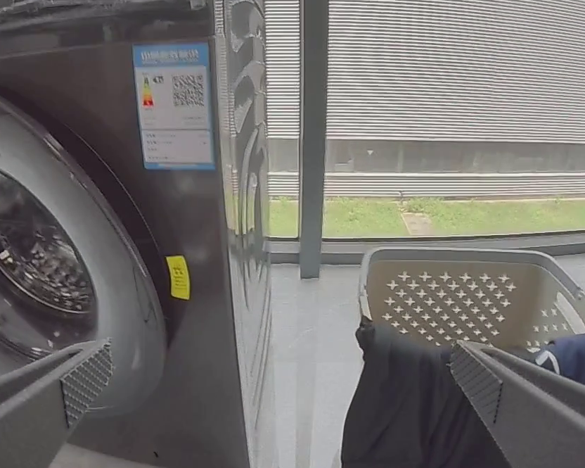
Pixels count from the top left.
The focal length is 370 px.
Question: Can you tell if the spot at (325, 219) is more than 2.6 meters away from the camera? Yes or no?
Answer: no

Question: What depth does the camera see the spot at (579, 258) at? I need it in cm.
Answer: About 121.2 centimeters from the camera.

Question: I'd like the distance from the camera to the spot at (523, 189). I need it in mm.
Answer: Looks like 1198 millimeters.

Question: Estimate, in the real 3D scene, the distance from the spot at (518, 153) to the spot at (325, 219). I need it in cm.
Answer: ~70.8 centimeters

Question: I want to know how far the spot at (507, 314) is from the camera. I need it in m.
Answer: Close to 0.700 meters.

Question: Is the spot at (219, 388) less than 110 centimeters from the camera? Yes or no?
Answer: yes

